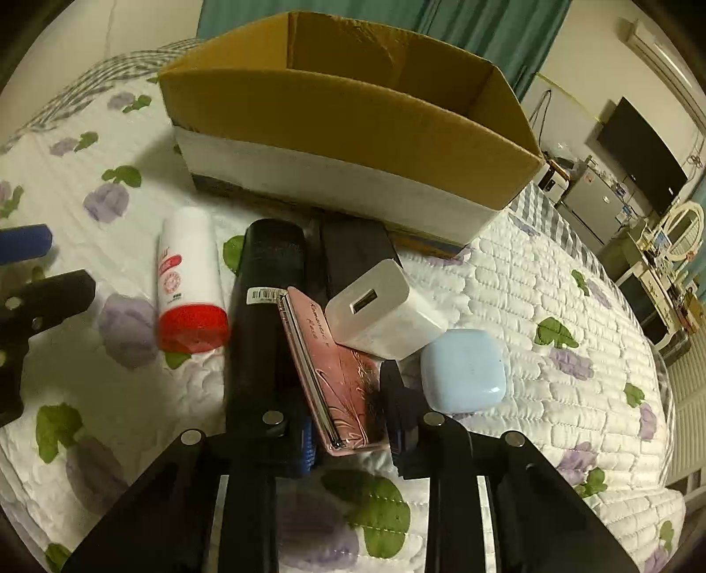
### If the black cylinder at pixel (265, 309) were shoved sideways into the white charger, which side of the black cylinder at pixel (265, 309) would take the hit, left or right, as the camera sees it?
Right

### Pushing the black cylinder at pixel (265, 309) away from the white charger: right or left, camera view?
Left

